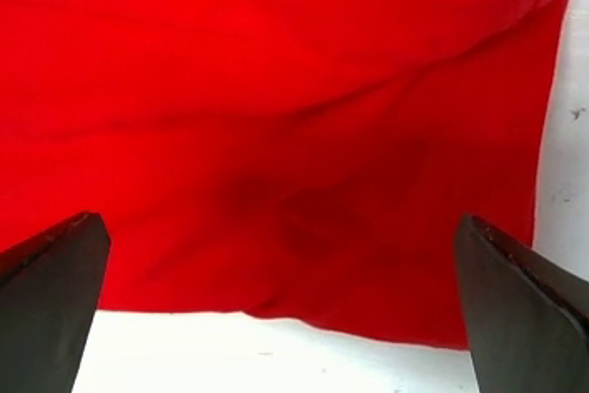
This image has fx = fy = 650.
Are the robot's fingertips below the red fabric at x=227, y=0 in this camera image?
Yes.
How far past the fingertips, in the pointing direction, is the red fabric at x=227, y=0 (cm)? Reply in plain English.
Ignoring sideways offset, the red fabric at x=227, y=0 is ahead of the fingertips along the approach axis by 7.7 centimetres.
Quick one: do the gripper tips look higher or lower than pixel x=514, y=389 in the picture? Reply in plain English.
The gripper tips are higher in the picture.
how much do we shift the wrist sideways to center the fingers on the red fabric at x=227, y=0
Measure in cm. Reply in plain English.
The lateral move that lines the hand up with the red fabric at x=227, y=0 is 1.8 centimetres to the left.
